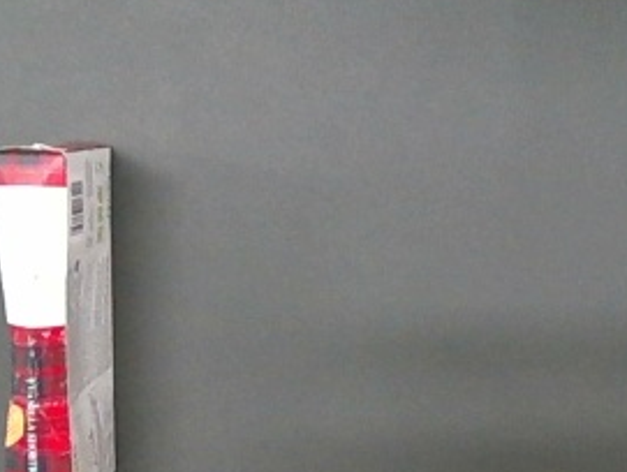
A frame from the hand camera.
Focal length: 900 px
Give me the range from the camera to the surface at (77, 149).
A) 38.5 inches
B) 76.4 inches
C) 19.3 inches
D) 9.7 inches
C) 19.3 inches

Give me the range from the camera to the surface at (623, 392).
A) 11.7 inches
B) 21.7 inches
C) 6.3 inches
B) 21.7 inches

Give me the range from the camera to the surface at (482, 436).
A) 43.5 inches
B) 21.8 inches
B) 21.8 inches

